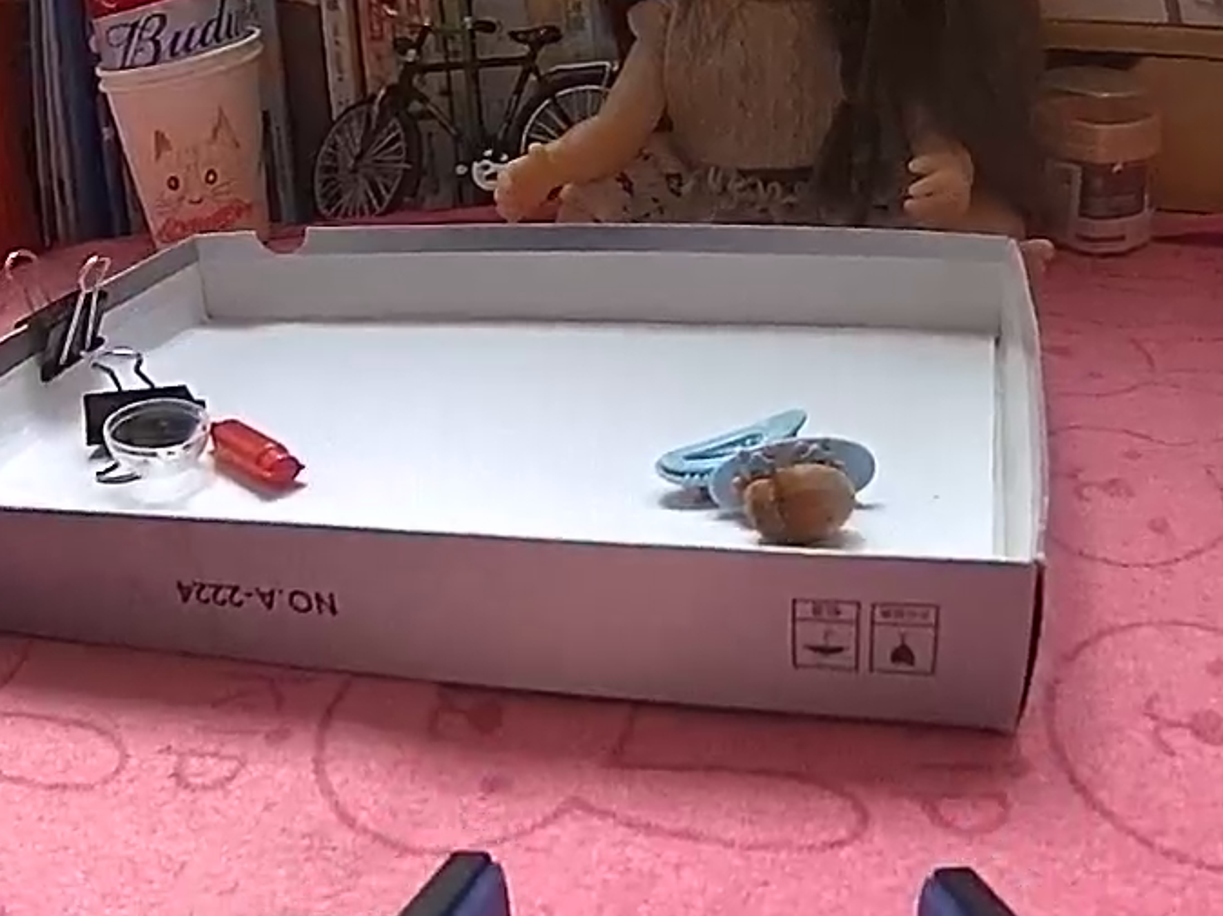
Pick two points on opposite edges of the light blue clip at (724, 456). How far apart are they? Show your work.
Real size ≈ 3.4 cm
Edge pixels: (663, 478), (793, 433)
Apparent size = √((793 - 663)² + (478 - 433)²) = 138 px
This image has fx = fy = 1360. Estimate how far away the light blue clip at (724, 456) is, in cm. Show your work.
Distance from the camera = focal length · real size / apparent size = 1360 · 3.4 / 138 = 33.5 cm
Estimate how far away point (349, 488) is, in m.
0.35
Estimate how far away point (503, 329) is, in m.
0.45
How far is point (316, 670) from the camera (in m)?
0.27
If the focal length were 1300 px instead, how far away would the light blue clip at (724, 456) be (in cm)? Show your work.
Distance from the camera = focal length · real size / apparent size = 1300 · 3.4 / 138 = 32.0 cm
